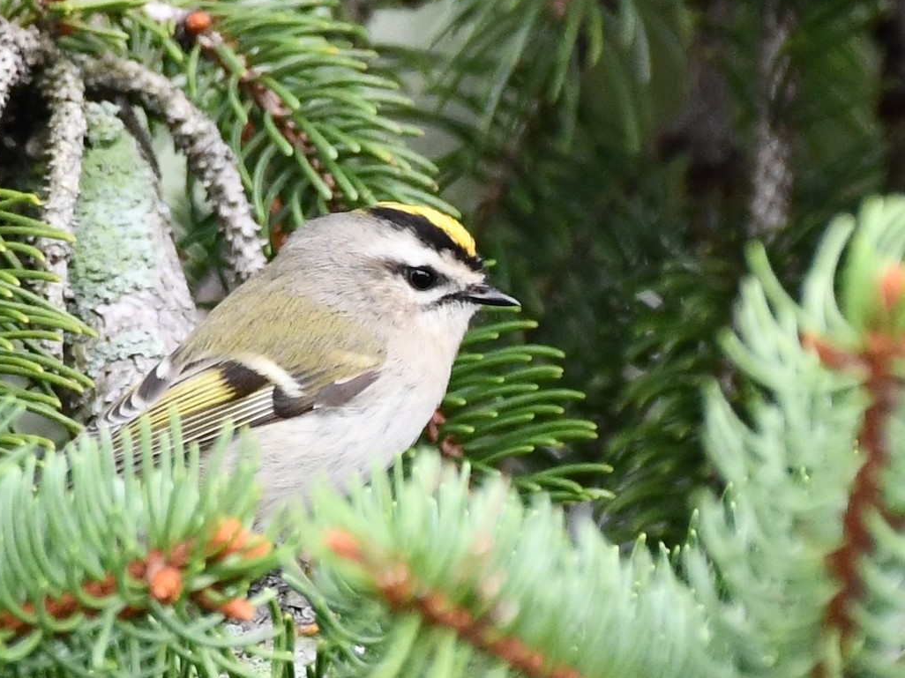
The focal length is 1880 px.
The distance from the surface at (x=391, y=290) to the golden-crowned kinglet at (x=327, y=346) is 17 millimetres.
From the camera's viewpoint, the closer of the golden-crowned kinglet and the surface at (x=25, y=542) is the surface at (x=25, y=542).
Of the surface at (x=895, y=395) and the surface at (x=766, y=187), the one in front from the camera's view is the surface at (x=895, y=395).
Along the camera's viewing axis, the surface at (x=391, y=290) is 305 millimetres out.
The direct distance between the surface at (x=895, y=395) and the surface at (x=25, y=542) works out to 78 millimetres.
